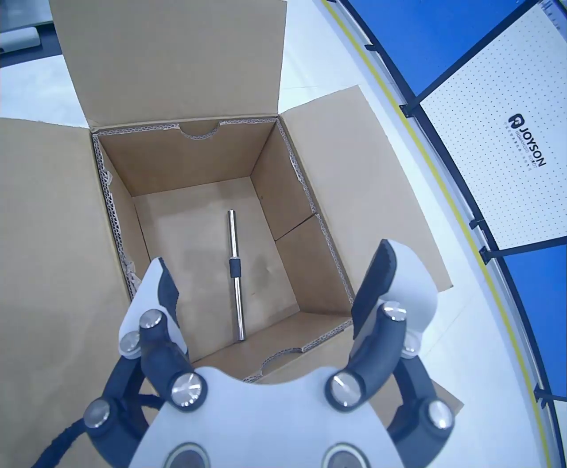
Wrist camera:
distance camera point 470,130
Roughly is fine. -> ~1.5 meters
How far is point 453,219 from me, looking through this camera? Roughly is fine. -> ~1.7 meters
Estimate the distance from the camera to point 465,275. Roughly is fine. -> ~1.6 meters
Which object lies further away from the lens, point 453,255 or point 77,399? -> point 453,255
